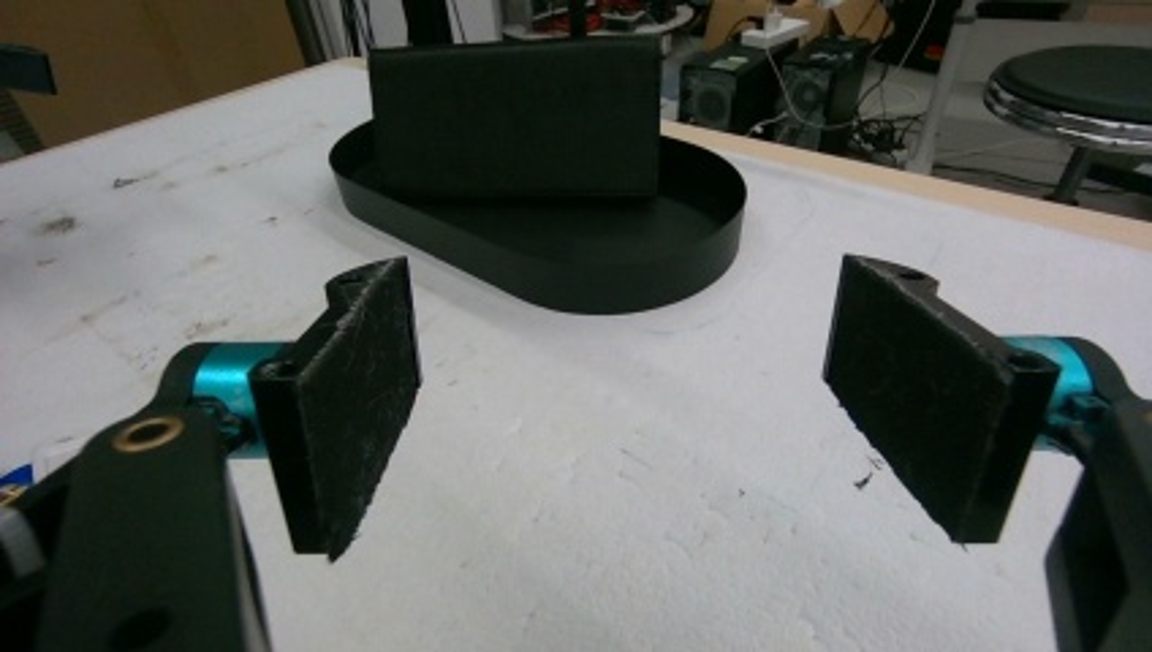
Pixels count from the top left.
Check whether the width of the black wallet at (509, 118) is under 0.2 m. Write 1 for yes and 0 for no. 1
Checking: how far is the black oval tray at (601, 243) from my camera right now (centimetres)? Roughly 34.3 cm
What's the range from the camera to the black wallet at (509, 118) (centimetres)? Roughly 36.5 cm
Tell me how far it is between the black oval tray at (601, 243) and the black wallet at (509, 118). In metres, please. Roughly 0.101 m
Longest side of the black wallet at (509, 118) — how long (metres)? Roughly 0.181 m
